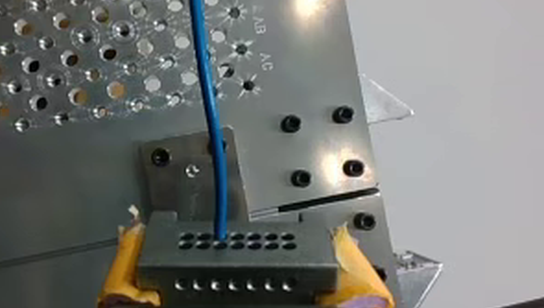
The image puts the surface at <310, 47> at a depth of 30.9cm.
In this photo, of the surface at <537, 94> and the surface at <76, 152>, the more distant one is the surface at <537, 94>.
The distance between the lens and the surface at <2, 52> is 28.2cm.
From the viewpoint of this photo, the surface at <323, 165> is 30.8cm away.
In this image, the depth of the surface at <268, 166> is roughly 30.3cm.
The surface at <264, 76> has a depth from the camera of 30.4cm.
